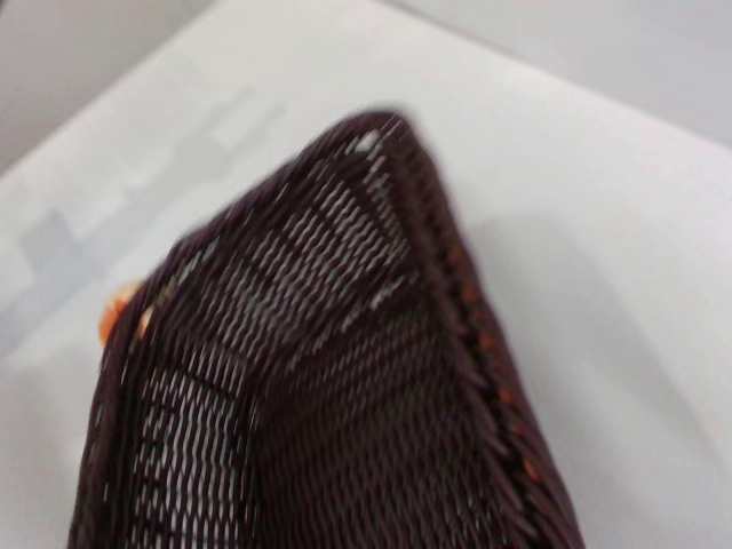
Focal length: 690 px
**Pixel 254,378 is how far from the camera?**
The camera is 17.2in from pixel 254,378.

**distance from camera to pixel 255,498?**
Roughly 15.5in.

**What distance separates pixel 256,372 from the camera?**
I'd estimate 17.2in.

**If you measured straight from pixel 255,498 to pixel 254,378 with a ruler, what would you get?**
Approximately 3.0in.

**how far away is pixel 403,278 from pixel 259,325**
They're about 3.8in apart.

